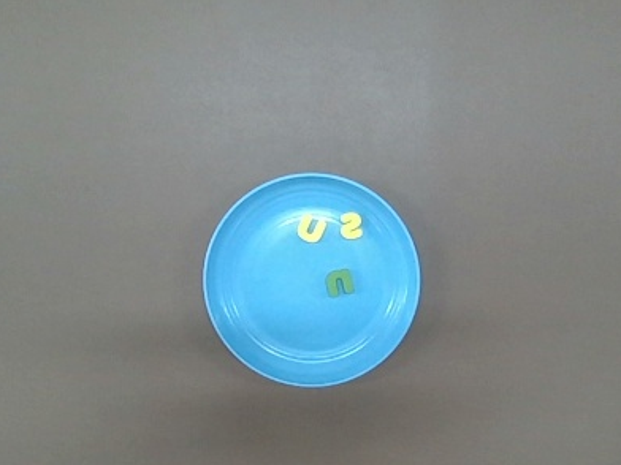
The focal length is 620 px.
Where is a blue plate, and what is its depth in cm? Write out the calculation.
Location: (309, 271)
Opposite edges: (205, 280), (419, 280)
Size in pixels = 419 − 205 = 214 px
Real size ≈ 19.6 cm
Depth = focal length × real size ÷ size in pixels = 620 × 19.6 ÷ 214 = 56.8 cm
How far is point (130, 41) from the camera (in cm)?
55.4
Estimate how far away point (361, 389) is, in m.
0.603
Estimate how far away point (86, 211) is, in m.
0.576
